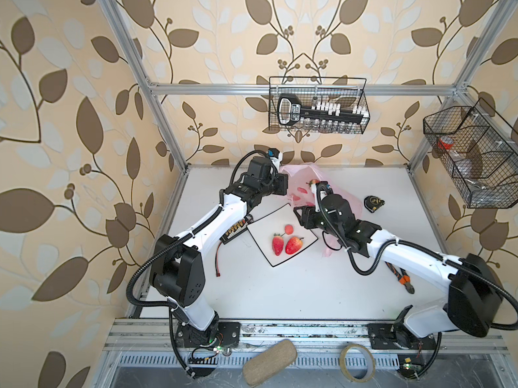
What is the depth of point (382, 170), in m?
1.235
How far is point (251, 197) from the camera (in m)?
0.611
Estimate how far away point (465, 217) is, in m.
0.920
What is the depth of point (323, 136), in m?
1.135
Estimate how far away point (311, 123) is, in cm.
90.0
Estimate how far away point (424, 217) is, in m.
1.042
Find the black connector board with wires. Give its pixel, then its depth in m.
(240, 227), 0.997 m
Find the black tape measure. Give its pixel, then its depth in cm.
(372, 203), 104.5 cm
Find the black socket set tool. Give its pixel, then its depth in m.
(290, 109), 0.856 m
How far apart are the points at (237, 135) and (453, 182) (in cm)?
87.0
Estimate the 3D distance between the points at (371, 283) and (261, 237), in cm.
43.8
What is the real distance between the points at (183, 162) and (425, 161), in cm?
121.4
